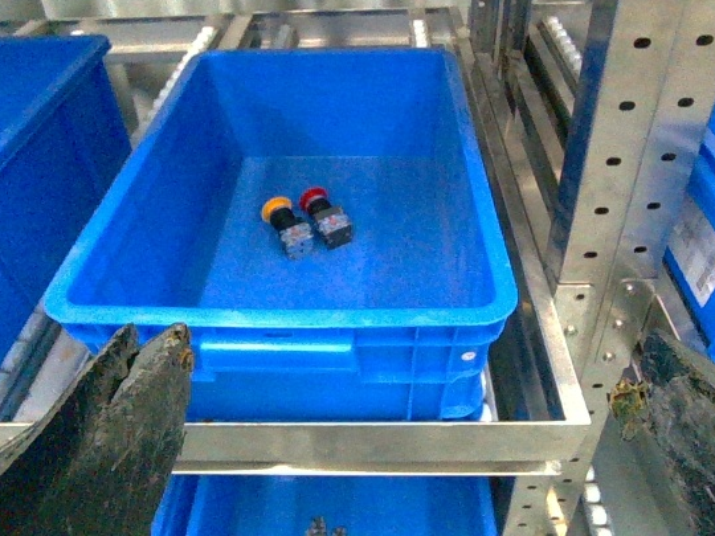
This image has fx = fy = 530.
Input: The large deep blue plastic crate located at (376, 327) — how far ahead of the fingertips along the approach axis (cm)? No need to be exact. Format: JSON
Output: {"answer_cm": 19}
